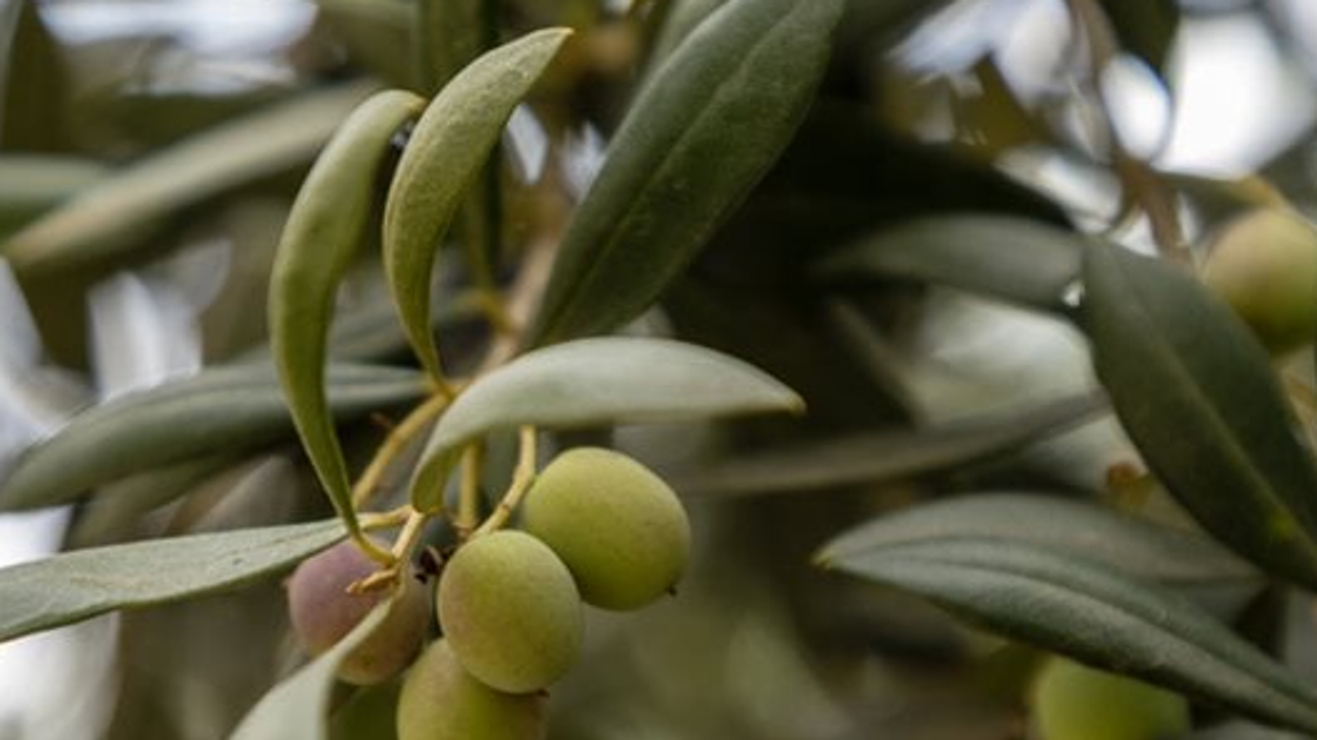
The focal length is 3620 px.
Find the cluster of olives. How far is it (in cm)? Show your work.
Location: (498, 618)
Edge pixels: (398, 698), (668, 488)
Span in the image = √((668 - 398)² + (698 - 488)²) = 342 px
Actual span ≈ 3.5 cm
Depth = focal length × actual span / span in the image = 3620 × 3.5 / 342 = 37.0 cm
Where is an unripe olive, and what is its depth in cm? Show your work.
Location: (611, 526)
Edge pixels: (548, 463), (670, 586)
Span in the image = √((670 - 548)² + (586 - 463)²) = 173 px
Actual span ≈ 1.8 cm
Depth = focal length × actual span / span in the image = 3620 × 1.8 / 173 = 37.7 cm
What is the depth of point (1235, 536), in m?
0.410
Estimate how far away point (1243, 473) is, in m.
0.408
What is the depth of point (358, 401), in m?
0.413
